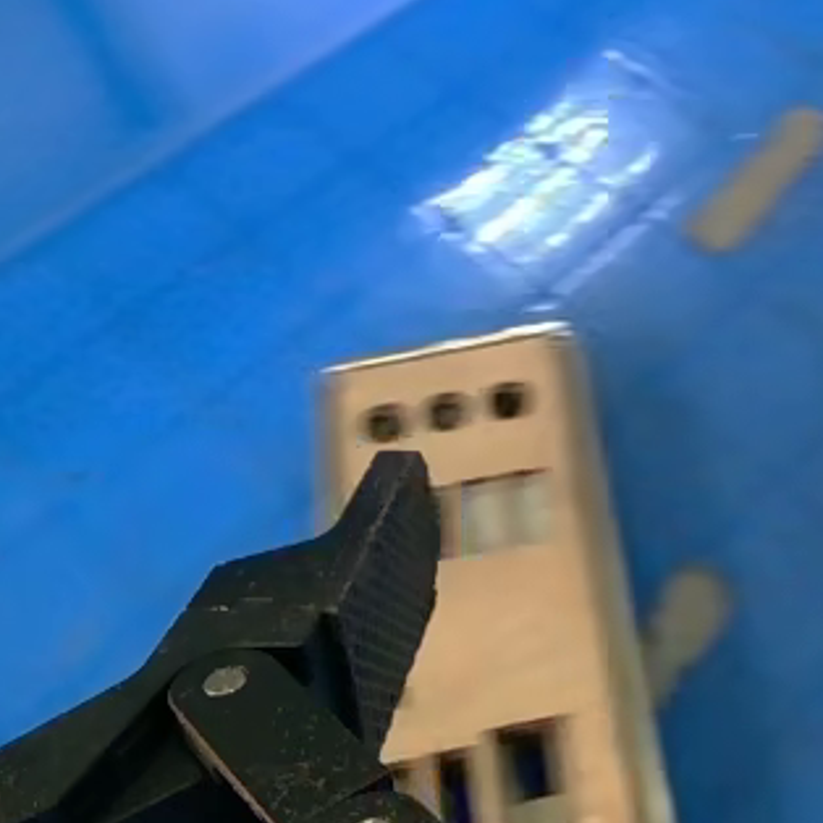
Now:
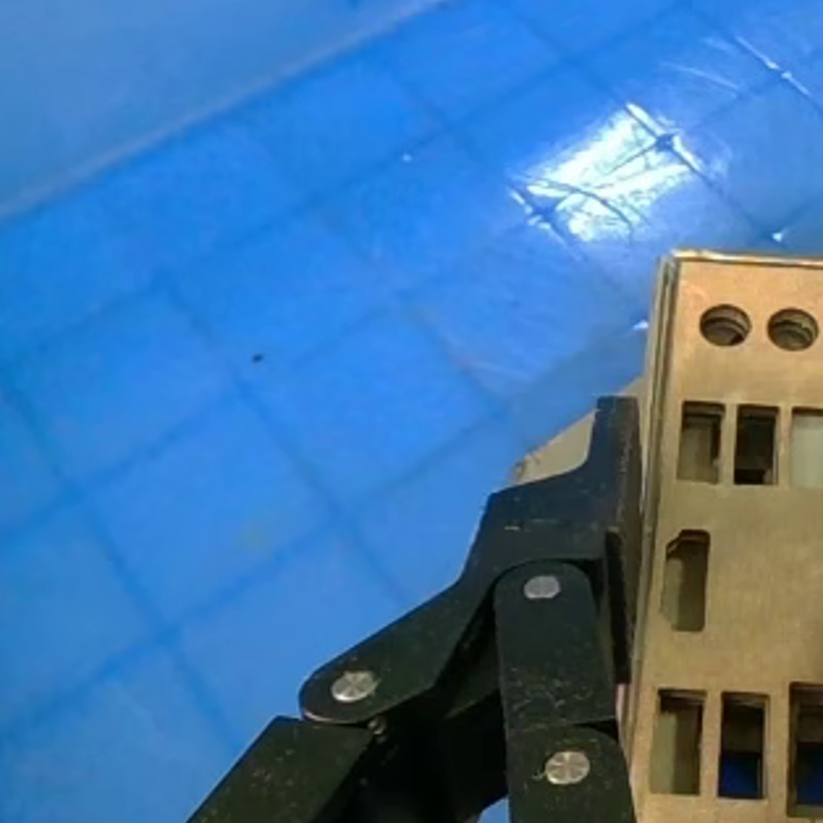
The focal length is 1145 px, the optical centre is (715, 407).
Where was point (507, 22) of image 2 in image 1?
[291, 129]
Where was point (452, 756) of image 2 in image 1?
on the gripper
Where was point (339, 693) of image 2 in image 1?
on the gripper
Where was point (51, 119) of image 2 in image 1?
out of view
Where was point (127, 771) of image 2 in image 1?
out of view
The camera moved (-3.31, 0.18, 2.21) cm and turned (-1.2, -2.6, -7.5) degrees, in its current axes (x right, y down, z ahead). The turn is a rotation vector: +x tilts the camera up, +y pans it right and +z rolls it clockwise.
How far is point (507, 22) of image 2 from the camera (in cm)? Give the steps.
Same point in image 1: (291, 129)
Lens distortion: small
Corrected for the turn = (291, 129) rotated by (1.2, 2.6, 7.5) degrees = (388, 59)
Disparity in x = 388 − 507 = -119 px
Pixels from centre = 388 − 715 = -327 px
Depth = (focal length × move right − pixels from centre × move ahead) ÷ disparity = (1145 × (-3.31) − (-327) × 2.21) ÷ (-119) = (-3789.95 − (-722.67)) ÷ (-119) = -3067.28 ÷ (-119) = 25.8 cm
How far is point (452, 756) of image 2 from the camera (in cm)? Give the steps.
Same point in image 1: it moves with the camera, so can't triangulate
Depth ≈ 11.1 cm
